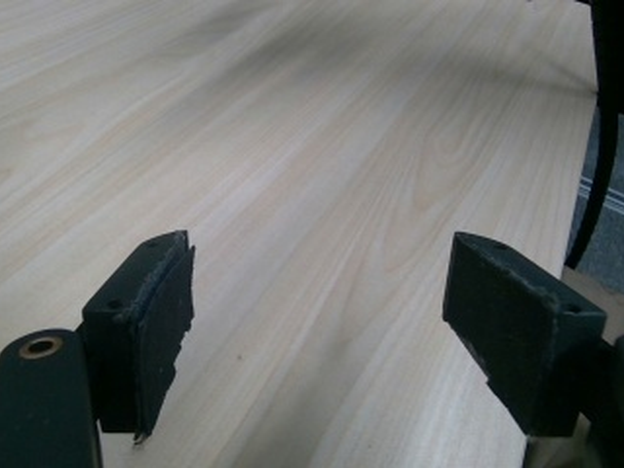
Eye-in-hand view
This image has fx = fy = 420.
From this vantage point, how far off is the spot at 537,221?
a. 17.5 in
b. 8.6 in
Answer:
b
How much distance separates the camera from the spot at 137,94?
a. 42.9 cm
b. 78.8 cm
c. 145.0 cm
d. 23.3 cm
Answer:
d
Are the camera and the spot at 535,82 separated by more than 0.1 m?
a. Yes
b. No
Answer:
a
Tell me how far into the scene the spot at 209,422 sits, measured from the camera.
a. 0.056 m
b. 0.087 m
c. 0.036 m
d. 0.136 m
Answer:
d
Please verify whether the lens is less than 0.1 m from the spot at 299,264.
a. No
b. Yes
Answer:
a
